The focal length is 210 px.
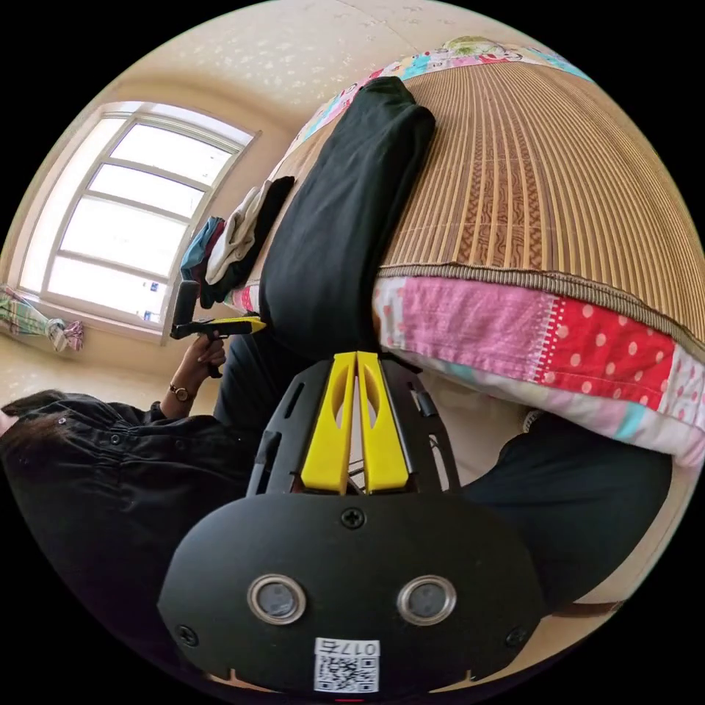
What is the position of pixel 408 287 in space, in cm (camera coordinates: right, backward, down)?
(5.4, -17.5, -6.5)

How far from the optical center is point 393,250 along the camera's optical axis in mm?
194

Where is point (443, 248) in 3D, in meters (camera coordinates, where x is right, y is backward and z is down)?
(0.081, -0.150, -0.094)

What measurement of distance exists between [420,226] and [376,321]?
0.110 meters

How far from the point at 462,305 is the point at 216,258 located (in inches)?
28.26

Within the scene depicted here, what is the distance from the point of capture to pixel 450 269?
144mm

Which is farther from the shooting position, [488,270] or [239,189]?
[239,189]

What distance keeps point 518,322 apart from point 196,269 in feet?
3.191

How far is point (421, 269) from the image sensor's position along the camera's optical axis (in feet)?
0.535

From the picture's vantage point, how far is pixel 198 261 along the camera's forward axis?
2.030 feet

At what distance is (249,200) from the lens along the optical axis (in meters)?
0.515

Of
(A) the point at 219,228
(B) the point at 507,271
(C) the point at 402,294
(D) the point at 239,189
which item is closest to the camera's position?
(B) the point at 507,271

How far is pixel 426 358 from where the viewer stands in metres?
0.190

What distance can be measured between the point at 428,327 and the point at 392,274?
0.207 ft

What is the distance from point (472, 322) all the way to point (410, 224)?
0.411 ft

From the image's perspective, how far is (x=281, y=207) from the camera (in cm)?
56.0

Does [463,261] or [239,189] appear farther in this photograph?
[239,189]

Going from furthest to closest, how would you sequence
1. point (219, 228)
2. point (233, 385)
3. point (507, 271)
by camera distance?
point (219, 228), point (233, 385), point (507, 271)

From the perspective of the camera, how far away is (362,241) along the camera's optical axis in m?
0.205

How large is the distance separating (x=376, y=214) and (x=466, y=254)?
12.2 cm

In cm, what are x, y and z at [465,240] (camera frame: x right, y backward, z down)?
(9.6, -13.7, -9.8)

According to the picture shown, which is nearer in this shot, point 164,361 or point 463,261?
point 463,261

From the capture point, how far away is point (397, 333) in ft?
0.667
